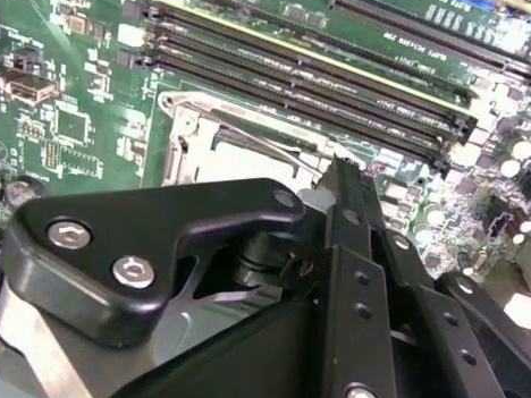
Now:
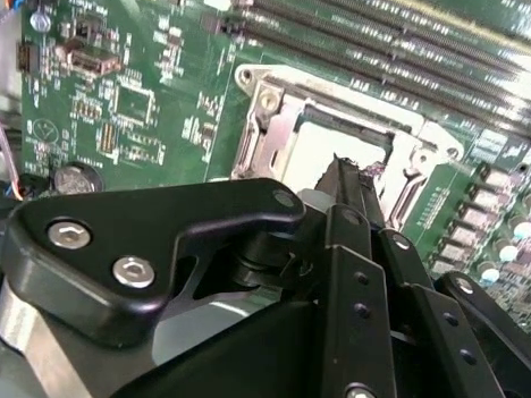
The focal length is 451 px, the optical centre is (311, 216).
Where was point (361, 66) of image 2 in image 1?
[267, 92]
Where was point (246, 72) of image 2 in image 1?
[168, 97]
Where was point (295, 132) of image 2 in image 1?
[212, 150]
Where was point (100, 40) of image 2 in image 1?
[38, 69]
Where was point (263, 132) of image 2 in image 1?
[185, 150]
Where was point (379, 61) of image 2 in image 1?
[282, 88]
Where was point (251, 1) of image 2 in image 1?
[165, 37]
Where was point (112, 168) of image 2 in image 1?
[58, 182]
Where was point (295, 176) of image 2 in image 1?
hidden
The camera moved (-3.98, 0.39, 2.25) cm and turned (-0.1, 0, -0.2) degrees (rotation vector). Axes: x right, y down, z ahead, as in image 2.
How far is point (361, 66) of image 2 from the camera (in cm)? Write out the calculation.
Same point in image 1: (267, 92)
Lens distortion: small
Without the rotation = (267, 92) rotated by (0.1, 0, 0.2) degrees = (267, 91)
Shift in x = 267 - 361 = -94 px
Pixels from centre = 267 - 311 = -44 px
Depth = (focal length × move right - pixels from centre × move ahead) / shift = (451 × (-3.98) - (-44) × 2.25) / (-94) = (-1794.98 - (-99)) / (-94) = -1695.98 / (-94) = 18.0 cm
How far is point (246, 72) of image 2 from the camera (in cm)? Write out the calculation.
Same point in image 1: (168, 97)
Lens distortion: small
Without the rotation = (168, 97) rotated by (0.1, 0, 0.2) degrees = (168, 96)
Shift in x = 168 - 246 = -78 px
Pixels from centre = 168 - 311 = -143 px
Depth = (focal length × move right - pixels from centre × move ahead) / shift = (451 × (-3.98) - (-143) × 2.25) / (-78) = (-1794.98 - (-321.75)) / (-78) = -1473.23 / (-78) = 18.9 cm
